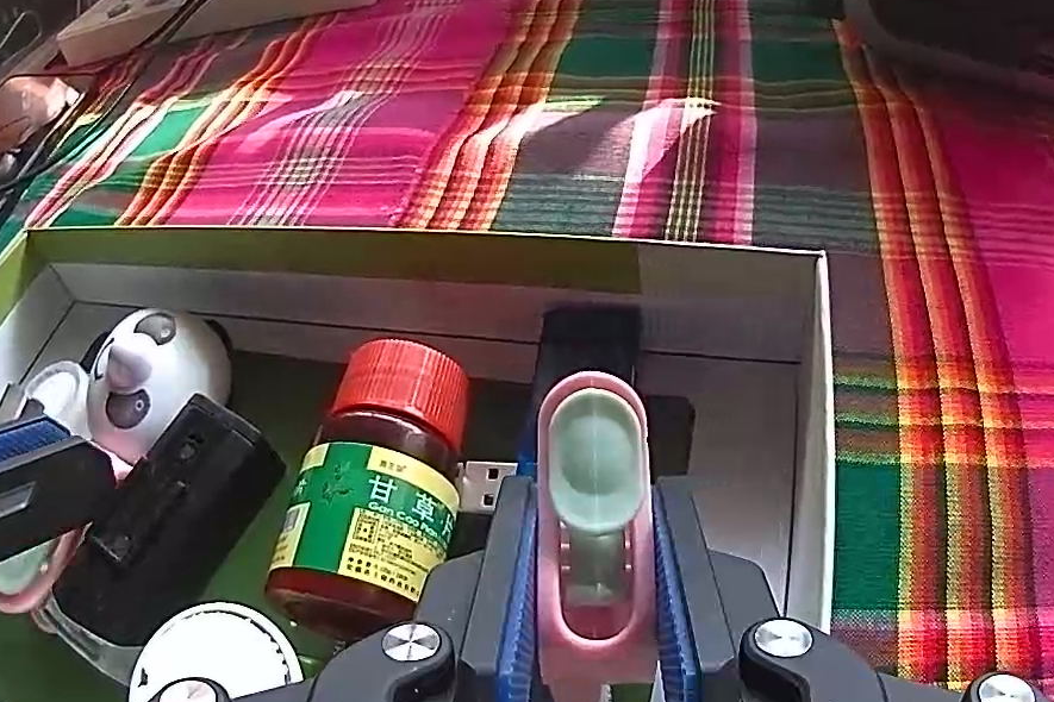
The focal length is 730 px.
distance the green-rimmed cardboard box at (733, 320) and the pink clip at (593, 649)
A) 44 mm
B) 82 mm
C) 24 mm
B
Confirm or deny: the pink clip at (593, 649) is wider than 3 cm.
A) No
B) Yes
A
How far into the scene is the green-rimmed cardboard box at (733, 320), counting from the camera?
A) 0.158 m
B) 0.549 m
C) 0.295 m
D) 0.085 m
A
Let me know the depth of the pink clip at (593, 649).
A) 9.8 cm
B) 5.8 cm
A
